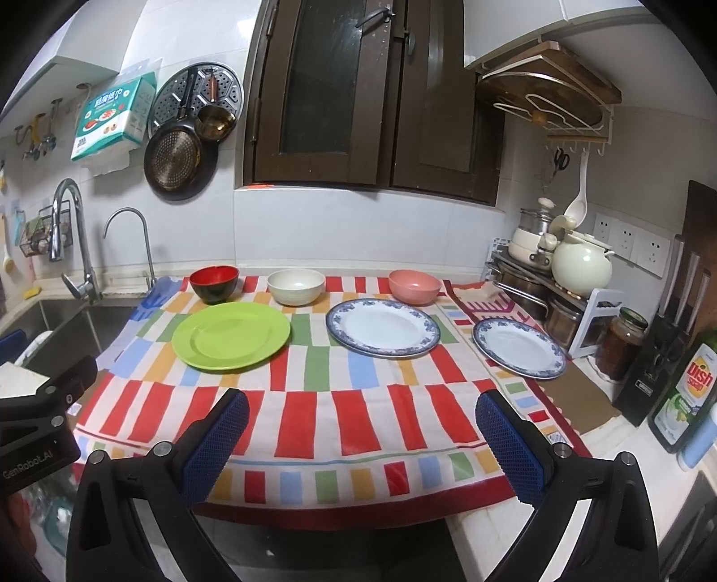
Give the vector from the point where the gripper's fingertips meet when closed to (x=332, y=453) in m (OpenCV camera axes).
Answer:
(-0.034, 0.119, 0.136)

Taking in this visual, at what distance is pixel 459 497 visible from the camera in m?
0.222

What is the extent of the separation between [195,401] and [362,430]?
0.727 ft

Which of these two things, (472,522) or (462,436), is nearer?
(472,522)

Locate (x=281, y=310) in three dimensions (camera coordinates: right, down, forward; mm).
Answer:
(-167, 5, 550)

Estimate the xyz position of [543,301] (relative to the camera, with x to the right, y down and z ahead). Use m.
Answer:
(0.445, -0.018, 0.576)

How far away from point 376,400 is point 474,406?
0.139 metres

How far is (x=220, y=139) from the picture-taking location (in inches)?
19.83

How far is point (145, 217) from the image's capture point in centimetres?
54.9

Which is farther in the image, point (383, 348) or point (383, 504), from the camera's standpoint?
point (383, 348)

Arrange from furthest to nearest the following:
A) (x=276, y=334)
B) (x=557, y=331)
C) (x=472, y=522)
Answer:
1. (x=557, y=331)
2. (x=276, y=334)
3. (x=472, y=522)

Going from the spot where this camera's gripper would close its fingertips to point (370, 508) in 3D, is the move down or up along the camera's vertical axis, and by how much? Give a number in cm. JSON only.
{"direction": "down", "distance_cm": 15.7}

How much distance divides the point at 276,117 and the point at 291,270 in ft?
1.326

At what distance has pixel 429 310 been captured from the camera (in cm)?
60.7

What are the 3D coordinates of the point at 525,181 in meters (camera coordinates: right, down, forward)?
(0.483, -0.376, 0.653)

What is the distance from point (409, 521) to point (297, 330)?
365 millimetres

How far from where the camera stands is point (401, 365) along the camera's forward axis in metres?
0.423

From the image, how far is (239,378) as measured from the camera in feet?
1.174

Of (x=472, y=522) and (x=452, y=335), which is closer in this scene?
(x=472, y=522)

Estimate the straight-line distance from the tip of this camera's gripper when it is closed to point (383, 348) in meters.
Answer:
0.325

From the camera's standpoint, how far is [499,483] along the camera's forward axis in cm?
22.8

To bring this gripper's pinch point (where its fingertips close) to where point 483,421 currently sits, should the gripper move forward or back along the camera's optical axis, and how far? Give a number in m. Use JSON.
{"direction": "back", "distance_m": 0.032}

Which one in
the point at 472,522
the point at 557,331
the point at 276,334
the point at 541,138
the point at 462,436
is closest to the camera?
the point at 472,522

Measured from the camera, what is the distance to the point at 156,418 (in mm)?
259

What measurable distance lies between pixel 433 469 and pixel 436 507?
1.71 inches

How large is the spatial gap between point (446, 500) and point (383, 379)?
19.7 cm

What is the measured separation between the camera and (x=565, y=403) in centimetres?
34.7
